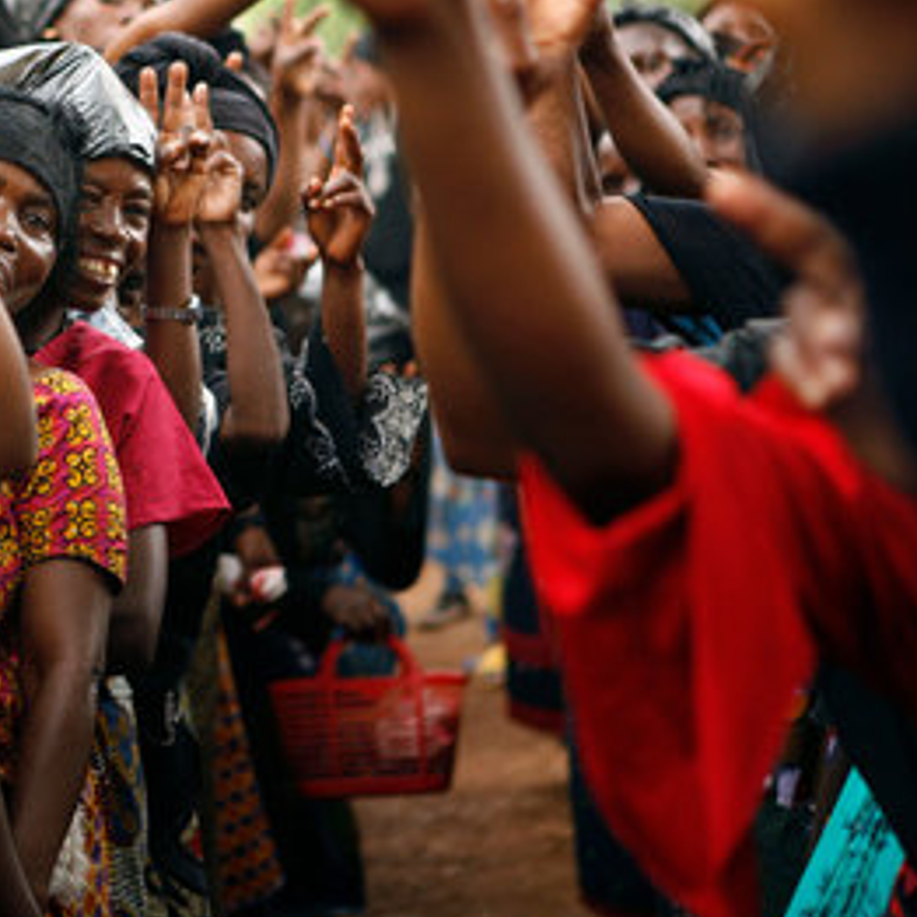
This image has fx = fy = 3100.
* **depth to the red shirt located at 145,439 (metres):** 3.50
* **width of the plastic basket located at 369,726 (metres):** 0.28
* **sensor-to-plastic basket located at 369,726 distance (metres):** 4.73
